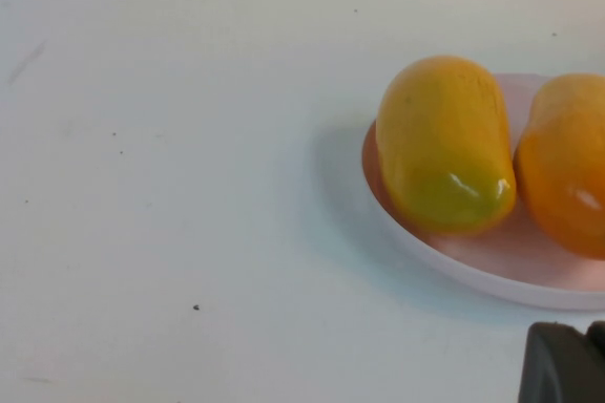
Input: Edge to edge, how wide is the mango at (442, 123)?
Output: 61 mm
